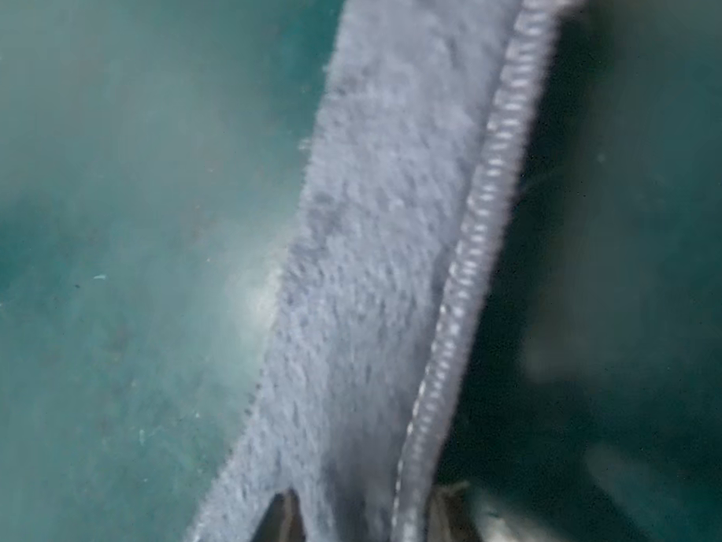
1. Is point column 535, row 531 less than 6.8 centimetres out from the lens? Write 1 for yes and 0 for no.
0
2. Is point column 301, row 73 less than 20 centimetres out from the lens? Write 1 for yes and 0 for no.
1
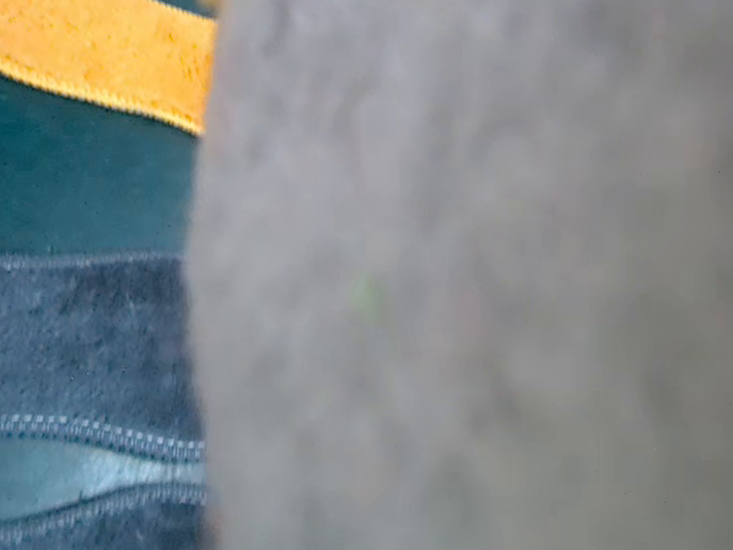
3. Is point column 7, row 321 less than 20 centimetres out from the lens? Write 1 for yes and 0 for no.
0
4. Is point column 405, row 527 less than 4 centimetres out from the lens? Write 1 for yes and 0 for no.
0
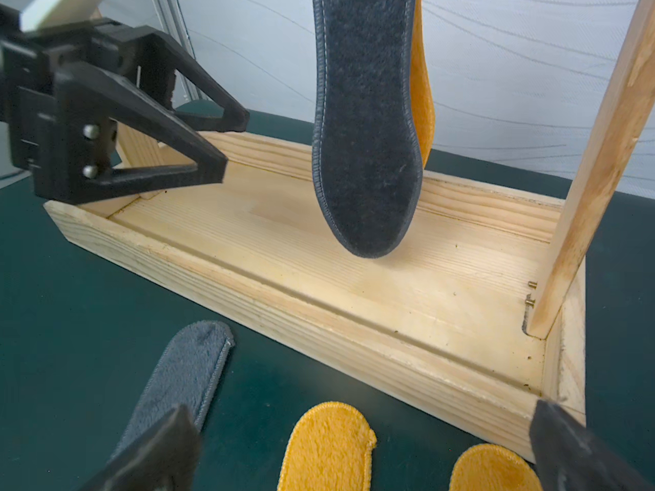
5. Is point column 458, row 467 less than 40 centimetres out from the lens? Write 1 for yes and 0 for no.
1
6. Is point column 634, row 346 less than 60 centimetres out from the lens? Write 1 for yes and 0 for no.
1
